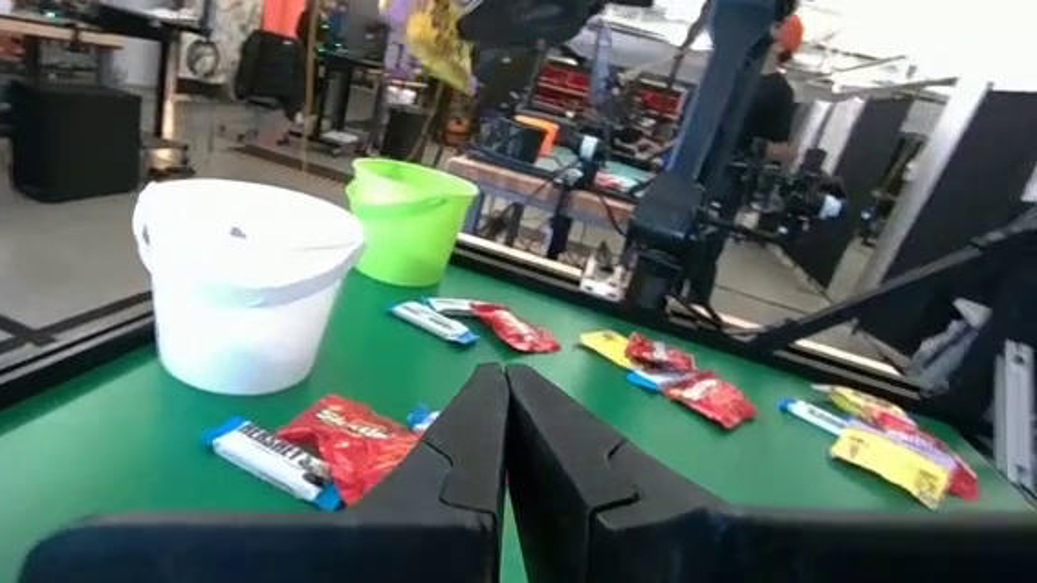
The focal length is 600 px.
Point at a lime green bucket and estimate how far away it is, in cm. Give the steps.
Position in the image: (411, 200)
Endpoints: (352, 209), (454, 238)
Apparent size = √((454 - 352)² + (238 - 209)²) = 106 px
True size ≈ 11.9 cm
Depth = focal length · true size / apparent size = 600 · 11.9 / 106 = 67.4 cm
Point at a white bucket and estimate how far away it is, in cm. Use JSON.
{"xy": [250, 248], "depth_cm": 35.3}
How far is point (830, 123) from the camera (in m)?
4.83
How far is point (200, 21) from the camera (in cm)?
414.4
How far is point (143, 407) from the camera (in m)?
0.37
